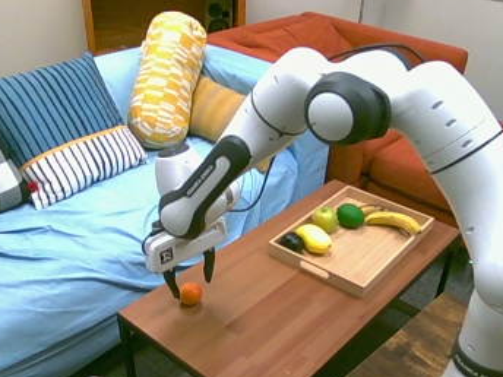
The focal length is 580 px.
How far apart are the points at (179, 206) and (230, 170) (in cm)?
13.3
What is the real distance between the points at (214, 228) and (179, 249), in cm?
9.8
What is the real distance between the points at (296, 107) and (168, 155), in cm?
32.6
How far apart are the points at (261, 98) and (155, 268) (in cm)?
46.1
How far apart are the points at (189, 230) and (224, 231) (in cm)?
25.0
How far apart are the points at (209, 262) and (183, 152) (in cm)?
29.6
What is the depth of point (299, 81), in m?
0.875
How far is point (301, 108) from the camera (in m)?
0.902
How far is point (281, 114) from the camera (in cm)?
91.4
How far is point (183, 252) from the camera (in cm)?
125.7
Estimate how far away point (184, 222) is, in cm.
105.6
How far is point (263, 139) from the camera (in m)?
0.950
